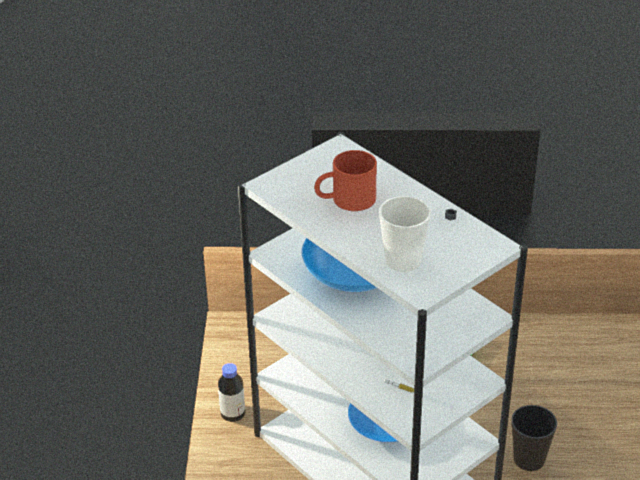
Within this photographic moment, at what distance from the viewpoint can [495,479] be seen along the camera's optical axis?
2488mm

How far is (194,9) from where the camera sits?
5.775m

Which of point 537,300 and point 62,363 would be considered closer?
point 537,300

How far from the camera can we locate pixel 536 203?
463.5 centimetres

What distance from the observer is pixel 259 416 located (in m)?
2.642

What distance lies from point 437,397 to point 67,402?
1881 mm

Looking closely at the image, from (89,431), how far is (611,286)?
64.54 inches

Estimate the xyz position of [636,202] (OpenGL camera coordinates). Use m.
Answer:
(1.137, 0.135, -4.632)

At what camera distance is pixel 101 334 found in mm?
4130

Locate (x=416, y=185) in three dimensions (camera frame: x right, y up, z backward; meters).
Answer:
(0.170, 0.096, -2.268)

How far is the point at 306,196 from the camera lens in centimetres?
224.8

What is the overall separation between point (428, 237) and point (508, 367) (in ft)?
1.024

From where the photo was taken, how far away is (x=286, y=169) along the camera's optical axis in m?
2.311

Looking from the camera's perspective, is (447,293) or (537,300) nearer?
(447,293)

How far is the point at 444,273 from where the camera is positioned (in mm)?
2083

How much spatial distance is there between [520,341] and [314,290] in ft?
2.513

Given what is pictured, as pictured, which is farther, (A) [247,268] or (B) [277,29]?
(B) [277,29]
